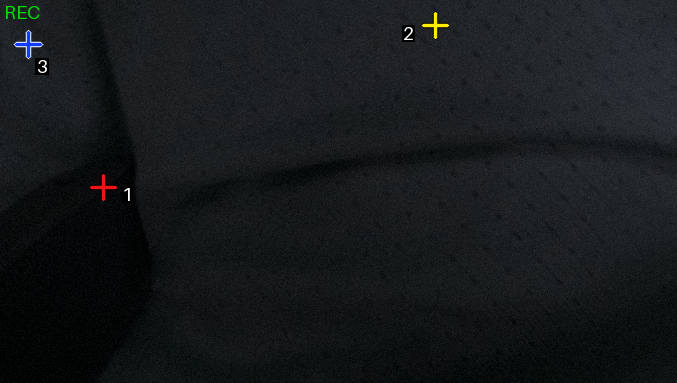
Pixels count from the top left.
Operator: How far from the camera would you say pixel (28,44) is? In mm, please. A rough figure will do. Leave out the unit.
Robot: 84
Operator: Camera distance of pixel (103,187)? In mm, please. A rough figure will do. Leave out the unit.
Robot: 79
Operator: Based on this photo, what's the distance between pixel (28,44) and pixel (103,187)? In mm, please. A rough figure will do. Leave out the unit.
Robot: 25
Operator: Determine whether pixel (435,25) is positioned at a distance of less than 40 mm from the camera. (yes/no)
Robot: no
